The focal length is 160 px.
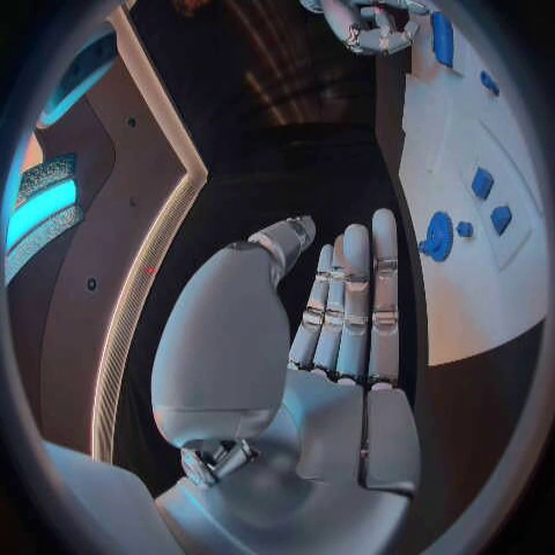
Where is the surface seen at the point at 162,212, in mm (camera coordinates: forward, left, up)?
(1133, 1049, 472)

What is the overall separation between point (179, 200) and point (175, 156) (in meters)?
0.393

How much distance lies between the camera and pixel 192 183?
1374mm

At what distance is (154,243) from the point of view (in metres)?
1.084

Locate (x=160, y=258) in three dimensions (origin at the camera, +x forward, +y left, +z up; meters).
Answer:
(1.132, 1.038, 0.134)

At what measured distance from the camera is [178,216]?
1.268 metres

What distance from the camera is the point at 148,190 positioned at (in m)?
1.019

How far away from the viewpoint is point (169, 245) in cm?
121.2

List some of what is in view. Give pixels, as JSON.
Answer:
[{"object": "board", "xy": [463, 288]}]

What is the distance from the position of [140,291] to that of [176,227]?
572 millimetres

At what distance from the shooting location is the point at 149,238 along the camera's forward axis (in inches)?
41.27

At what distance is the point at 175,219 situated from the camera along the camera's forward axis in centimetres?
123.9

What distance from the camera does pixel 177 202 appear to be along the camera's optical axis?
1.250 metres
